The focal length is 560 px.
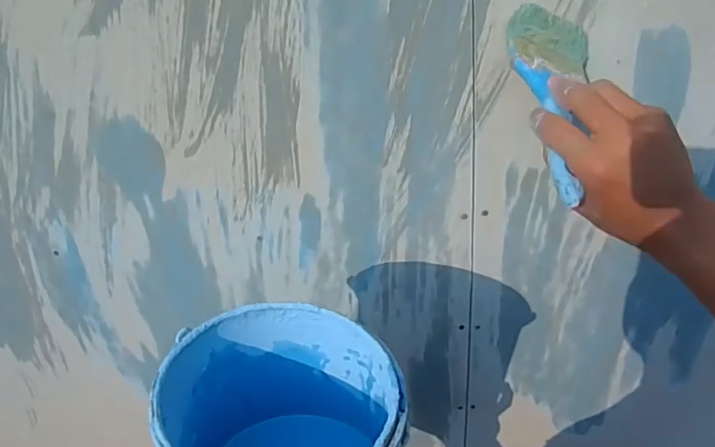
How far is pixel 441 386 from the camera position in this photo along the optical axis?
0.645 metres

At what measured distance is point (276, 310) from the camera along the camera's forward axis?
1.270 feet

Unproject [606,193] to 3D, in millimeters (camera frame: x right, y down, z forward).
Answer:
(152, -18, 320)

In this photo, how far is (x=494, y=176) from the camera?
0.502 meters

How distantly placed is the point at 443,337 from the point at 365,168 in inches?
8.70

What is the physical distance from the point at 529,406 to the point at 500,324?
0.157m

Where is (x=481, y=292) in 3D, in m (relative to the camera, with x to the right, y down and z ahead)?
(0.128, 0.072, 0.573)

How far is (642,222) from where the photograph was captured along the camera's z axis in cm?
33.3

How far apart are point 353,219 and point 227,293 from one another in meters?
0.156

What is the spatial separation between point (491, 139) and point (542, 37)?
0.341ft

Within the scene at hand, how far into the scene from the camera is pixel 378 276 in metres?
0.558

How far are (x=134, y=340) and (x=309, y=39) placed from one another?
393 mm

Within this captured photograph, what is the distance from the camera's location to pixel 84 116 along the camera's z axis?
0.464 metres

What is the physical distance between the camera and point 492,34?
0.436 m

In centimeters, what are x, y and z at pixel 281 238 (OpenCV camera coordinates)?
(-7.2, 1.5, 53.2)

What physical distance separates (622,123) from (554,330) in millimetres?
352

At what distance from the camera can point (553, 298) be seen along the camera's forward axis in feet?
1.900

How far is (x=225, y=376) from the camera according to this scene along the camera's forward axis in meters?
0.405
